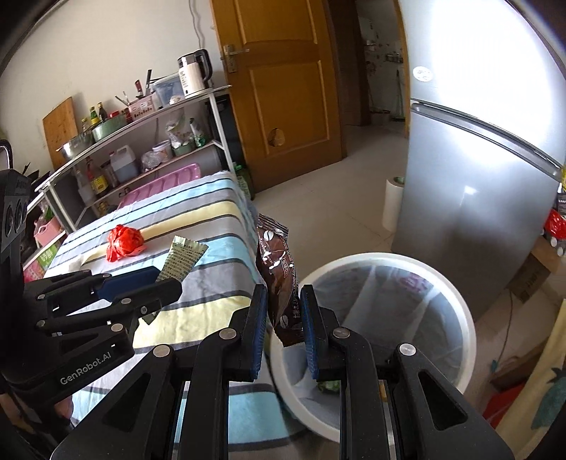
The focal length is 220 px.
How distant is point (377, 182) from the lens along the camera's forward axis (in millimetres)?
1341

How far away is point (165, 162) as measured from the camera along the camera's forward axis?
117.2cm

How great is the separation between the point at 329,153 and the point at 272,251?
1.603m

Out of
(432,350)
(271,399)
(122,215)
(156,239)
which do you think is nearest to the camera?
(271,399)

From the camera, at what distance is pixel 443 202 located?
505 mm

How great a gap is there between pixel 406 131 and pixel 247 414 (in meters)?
2.762

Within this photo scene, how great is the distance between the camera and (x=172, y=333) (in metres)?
0.192

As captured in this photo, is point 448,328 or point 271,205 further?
point 271,205

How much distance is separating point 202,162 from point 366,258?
4.516ft

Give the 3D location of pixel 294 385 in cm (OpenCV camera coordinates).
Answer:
(1.3, 15.5, 19.0)

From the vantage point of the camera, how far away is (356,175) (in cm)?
143.0

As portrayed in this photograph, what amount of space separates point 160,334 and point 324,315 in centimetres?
19.3

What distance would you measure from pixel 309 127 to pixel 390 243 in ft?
3.117

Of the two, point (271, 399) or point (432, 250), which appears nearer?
point (271, 399)

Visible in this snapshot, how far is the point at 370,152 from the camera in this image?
5.709 feet

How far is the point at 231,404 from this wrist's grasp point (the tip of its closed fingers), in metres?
0.107

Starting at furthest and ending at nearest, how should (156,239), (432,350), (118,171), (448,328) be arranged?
(118,171)
(156,239)
(432,350)
(448,328)

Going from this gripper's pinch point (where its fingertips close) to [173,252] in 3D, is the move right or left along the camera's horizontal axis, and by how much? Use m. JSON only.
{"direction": "left", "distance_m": 0.089}

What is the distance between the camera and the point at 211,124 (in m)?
1.249

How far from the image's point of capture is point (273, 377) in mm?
186

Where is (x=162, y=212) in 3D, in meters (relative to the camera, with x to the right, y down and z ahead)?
(-0.243, -0.052, 0.397)

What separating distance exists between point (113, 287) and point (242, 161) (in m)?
1.314

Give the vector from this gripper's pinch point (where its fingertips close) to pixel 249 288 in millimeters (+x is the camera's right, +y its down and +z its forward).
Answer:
(-38, 21, 112)

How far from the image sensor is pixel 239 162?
1321 millimetres

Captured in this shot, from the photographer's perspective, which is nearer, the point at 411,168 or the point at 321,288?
the point at 321,288

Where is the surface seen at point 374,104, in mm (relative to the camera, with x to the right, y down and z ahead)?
(1342, -1924, 2518)

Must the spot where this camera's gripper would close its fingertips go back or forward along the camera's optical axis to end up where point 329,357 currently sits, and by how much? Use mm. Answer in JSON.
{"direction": "back", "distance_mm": 62}
